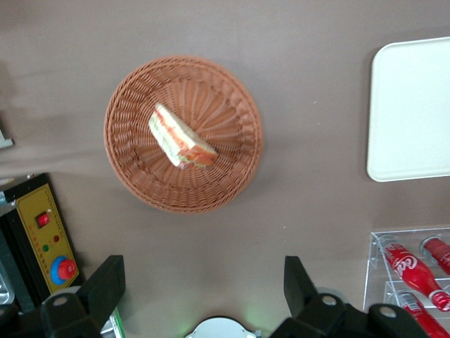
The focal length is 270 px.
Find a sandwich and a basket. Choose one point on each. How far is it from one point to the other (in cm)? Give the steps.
Sandwich: pixel (181, 137), depth ≈ 44.4 cm
Basket: pixel (134, 172), depth ≈ 54.5 cm
Difference across the image ≈ 12.5 cm
Depth difference = 54.5 - 44.4 = 10.1 cm
Total distance = √(difference across the image² + depth difference²) = √(12.5² + 10.1²) = 16.1 cm
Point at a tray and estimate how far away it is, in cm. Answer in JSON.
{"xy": [415, 105], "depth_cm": 52.5}
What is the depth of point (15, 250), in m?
0.480
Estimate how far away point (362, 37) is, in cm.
49.2
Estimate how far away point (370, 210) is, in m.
0.595
